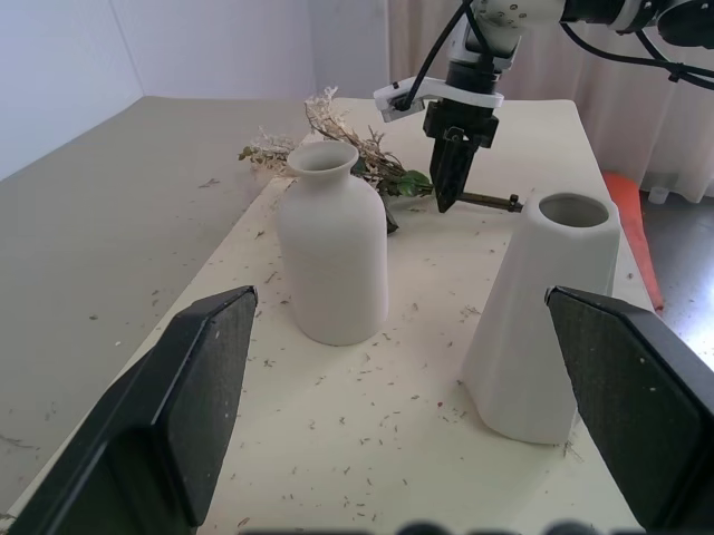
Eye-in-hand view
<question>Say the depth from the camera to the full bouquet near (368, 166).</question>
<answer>Around 0.441 meters</answer>
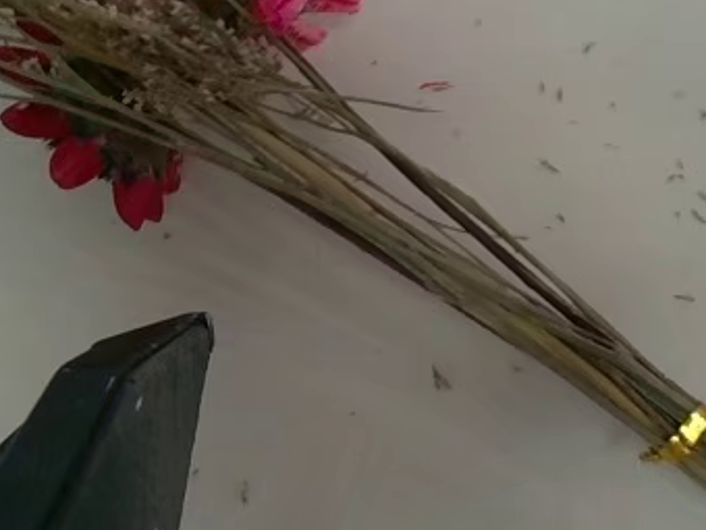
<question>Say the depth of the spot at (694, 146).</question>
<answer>Around 0.182 meters</answer>
